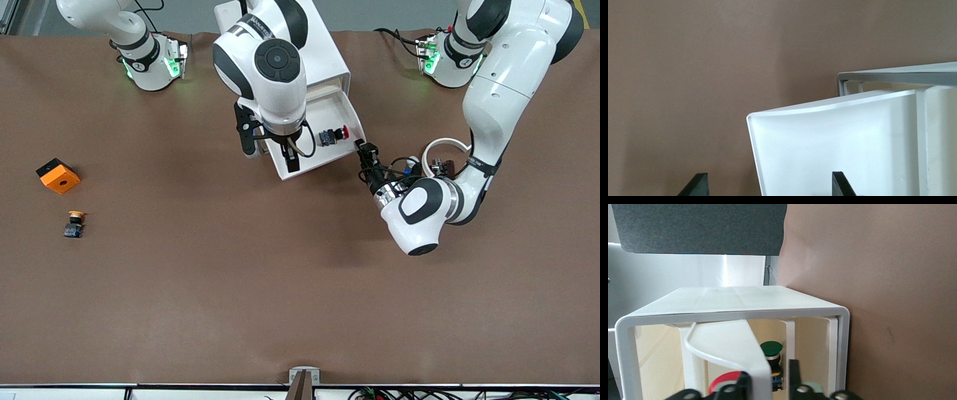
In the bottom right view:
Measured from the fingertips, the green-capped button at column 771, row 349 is 201 millimeters away.
